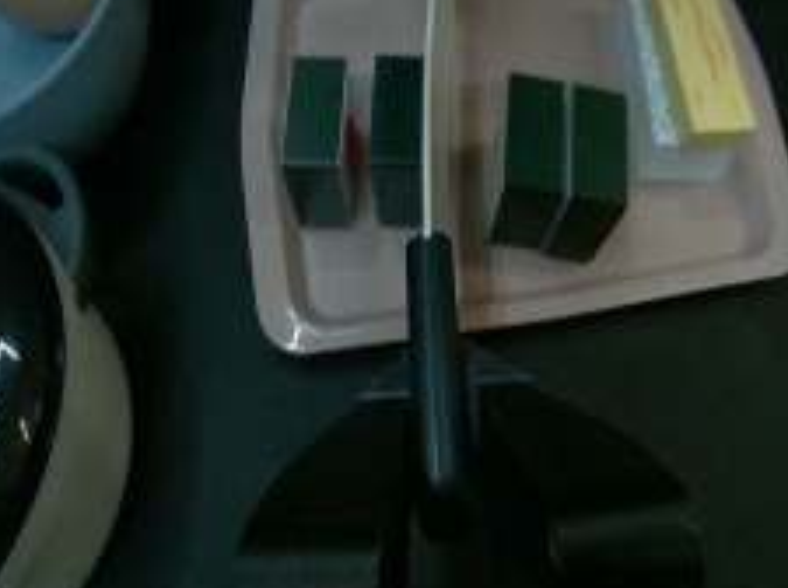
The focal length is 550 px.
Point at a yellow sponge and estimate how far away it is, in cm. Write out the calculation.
Pixel: (709, 96)
Opposite edges: (661, 51), (726, 34)
Size in pixels = sqrt((726 - 661)^2 + (51 - 34)^2) = 67 px
Physical size: about 2.6 cm
Depth = focal length * physical size / size in pixels = 550 * 2.6 / 67 = 21.3 cm
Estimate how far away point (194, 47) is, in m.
0.253
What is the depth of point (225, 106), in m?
0.244
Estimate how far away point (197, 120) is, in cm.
24.1
